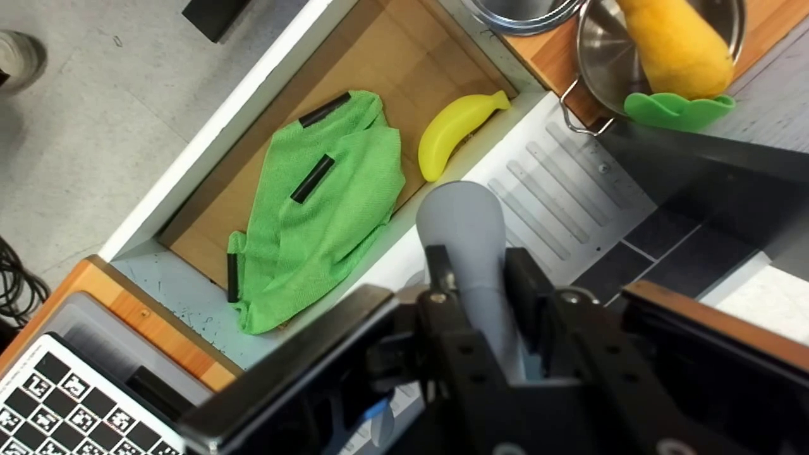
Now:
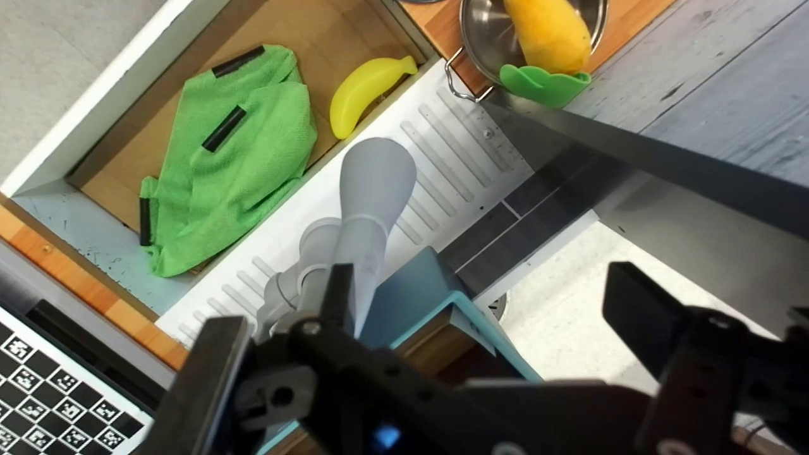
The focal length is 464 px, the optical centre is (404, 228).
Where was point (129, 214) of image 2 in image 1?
[216, 270]
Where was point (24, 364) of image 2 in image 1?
[126, 436]
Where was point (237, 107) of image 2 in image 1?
[325, 156]
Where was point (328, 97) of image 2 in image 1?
[415, 139]
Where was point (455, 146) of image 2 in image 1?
[567, 183]
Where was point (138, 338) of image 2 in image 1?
hidden
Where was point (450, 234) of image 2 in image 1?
[564, 279]
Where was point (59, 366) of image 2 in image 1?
[161, 438]
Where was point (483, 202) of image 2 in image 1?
[600, 243]
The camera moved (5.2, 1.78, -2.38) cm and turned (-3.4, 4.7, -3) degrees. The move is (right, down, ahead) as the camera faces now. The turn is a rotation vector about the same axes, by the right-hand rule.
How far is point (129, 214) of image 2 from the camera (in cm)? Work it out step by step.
Same point in image 1: (216, 270)
Lens distortion: small
Without the rotation = (216, 270) rotated by (3.4, -4.7, 3) degrees = (169, 232)
Shift in x = 169 - 129 = 40 px
Pixels from centre = 169 - 404 = -235 px
Depth = (focal length * move right - pixels from centre * move ahead) / shift = (464 * 5.2 - (-235) * (-2.38)) / 40 = (2412.8 - 559.3) / 40 = 1853.5 / 40 = 46.3 cm
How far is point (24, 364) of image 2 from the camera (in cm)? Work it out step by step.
Same point in image 1: (126, 436)
Lens distortion: small
Without the rotation = (126, 436) rotated by (3.4, -4.7, 3) degrees = (69, 398)
Shift in x = 69 - 24 = 45 px
Pixels from centre = 69 - 404 = -335 px
Depth = (focal length * move right - pixels from centre * move ahead) / shift = (464 * 5.2 - (-335) * (-2.38)) / 45 = (2412.8 - 797.3) / 45 = 1615.5 / 45 = 35.9 cm
